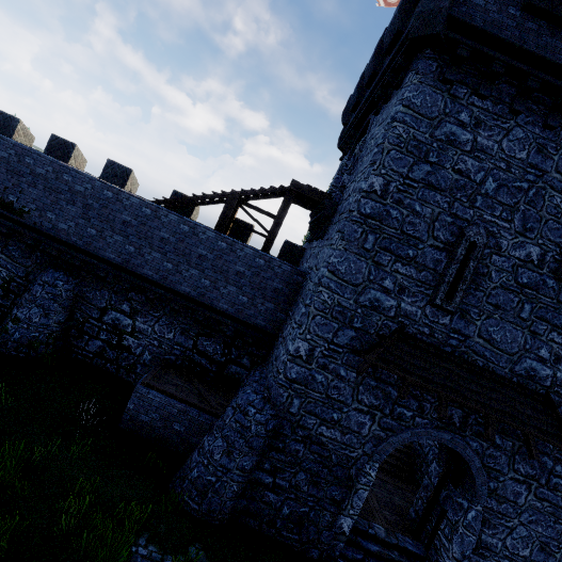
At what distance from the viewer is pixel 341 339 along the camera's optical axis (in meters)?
9.58

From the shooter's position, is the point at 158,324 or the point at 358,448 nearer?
the point at 358,448

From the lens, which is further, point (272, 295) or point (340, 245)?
point (272, 295)

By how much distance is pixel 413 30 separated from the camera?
8.95 meters

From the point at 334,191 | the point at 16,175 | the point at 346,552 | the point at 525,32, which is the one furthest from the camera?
the point at 334,191

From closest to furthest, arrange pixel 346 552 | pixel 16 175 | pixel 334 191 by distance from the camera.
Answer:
pixel 346 552 → pixel 16 175 → pixel 334 191

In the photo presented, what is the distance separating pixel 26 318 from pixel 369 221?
1185cm

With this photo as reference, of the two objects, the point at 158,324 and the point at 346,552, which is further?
the point at 158,324

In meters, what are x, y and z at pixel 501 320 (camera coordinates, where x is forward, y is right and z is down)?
(9.70, 6.04, 1.04)

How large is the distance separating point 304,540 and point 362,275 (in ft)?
23.6

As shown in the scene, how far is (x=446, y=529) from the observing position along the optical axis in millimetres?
10564

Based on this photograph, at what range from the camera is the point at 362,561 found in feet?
33.1

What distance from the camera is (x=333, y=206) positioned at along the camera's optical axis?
470 inches

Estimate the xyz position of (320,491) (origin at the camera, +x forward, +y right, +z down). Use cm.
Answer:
(972, 105, 567)

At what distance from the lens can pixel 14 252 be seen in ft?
41.1

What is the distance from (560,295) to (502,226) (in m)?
2.48

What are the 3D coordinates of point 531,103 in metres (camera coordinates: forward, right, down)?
(9.23, 6.78, -4.83)

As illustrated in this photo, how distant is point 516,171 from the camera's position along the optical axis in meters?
9.37

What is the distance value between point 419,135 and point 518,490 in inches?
399

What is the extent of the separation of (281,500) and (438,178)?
9.64 metres

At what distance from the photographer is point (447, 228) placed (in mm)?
9428

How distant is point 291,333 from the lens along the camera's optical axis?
10074 mm

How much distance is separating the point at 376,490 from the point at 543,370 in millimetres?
7202
